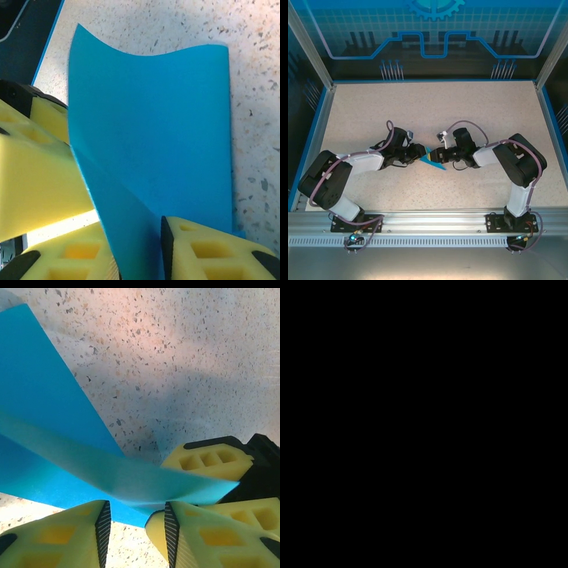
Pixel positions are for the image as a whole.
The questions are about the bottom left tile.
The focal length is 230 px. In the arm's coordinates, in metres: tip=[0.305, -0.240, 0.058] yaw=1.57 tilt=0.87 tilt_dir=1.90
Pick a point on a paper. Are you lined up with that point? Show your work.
Paper: at (18, 404)
Going straight down, the gripper lands at: (78, 480)
Error right in the picture ≈ -0.025 m
Error up in the picture ≈ 0.043 m
Picture right, in the arm's axes = (cos(yaw), sin(yaw)) = (cos(1.57), sin(1.57)) = (0.001, 1.000)
Picture up, in the arm's axes = (-sin(yaw), cos(yaw)) = (-1.000, 0.001)
Move = error right · picture right + error up · picture up = -0.025 · (0.001, 1.000) + 0.043 · (-1.000, 0.001) = (-0.043, -0.025) m
New position = tip + move = (0.305, -0.240) + (-0.043, -0.025) = (0.262, -0.265) m
Distance to move = √((-0.043)² + (-0.025)²) = 0.050 m
Lined up (within 0.02 m)? 0.050 ≥ 0.02, so no
